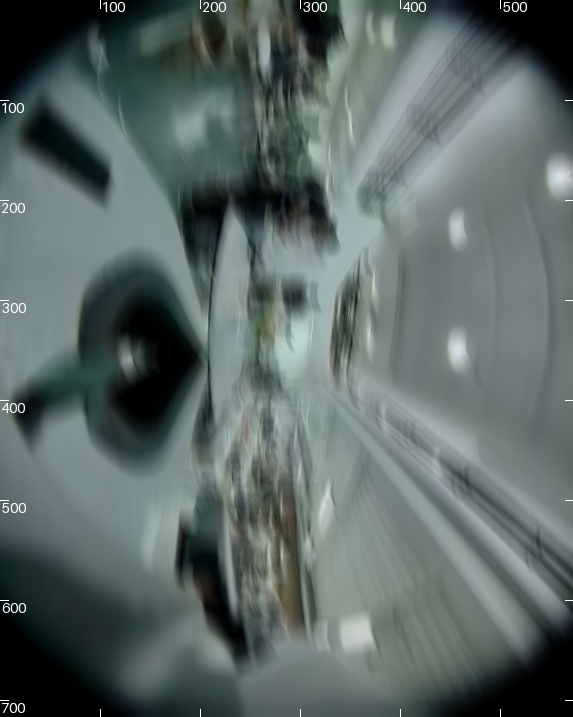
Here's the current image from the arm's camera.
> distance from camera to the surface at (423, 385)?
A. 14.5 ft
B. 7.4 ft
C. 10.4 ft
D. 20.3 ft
A
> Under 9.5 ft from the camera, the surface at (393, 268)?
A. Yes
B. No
B
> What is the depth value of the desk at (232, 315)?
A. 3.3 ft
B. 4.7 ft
A
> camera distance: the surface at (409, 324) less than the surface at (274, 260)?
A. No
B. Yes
A
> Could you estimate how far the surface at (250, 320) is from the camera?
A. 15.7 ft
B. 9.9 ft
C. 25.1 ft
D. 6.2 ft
A
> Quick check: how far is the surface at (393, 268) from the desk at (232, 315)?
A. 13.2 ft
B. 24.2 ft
B
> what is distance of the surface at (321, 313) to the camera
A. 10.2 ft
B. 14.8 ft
B
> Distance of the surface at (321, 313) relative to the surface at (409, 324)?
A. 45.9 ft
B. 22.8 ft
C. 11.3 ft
C
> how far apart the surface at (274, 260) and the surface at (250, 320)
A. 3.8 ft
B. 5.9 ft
B
